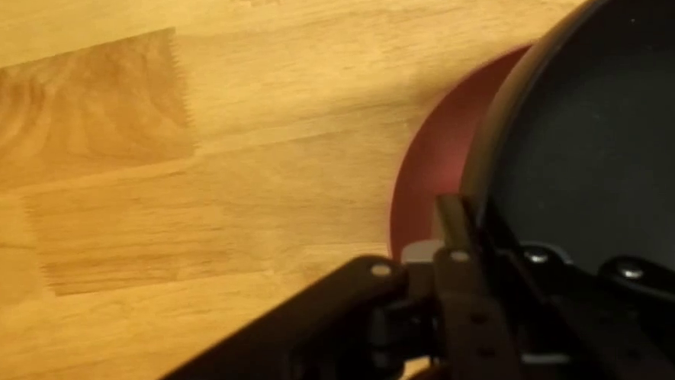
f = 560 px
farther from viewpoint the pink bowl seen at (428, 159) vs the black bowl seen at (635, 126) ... the pink bowl
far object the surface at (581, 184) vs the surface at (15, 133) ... the surface at (15, 133)
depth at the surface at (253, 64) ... 324 mm
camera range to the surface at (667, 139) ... 196 mm
